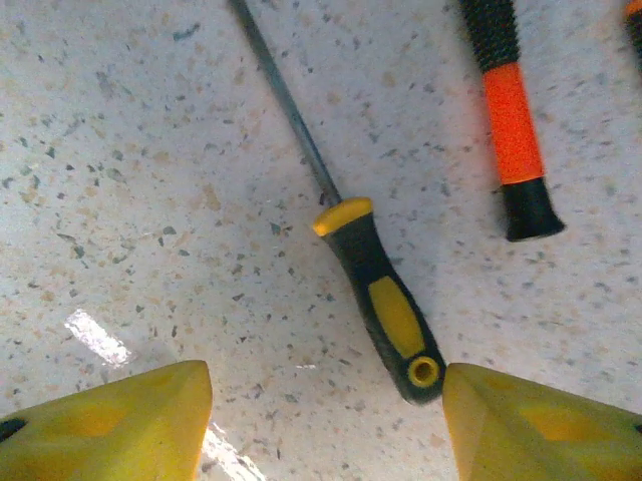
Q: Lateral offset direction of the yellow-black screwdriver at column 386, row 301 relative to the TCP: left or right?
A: Right.
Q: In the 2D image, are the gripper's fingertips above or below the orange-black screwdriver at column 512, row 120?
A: Below.
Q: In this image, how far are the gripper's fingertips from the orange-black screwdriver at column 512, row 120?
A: ~3.3 inches.
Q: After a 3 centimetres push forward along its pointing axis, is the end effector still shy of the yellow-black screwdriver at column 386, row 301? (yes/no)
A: No.
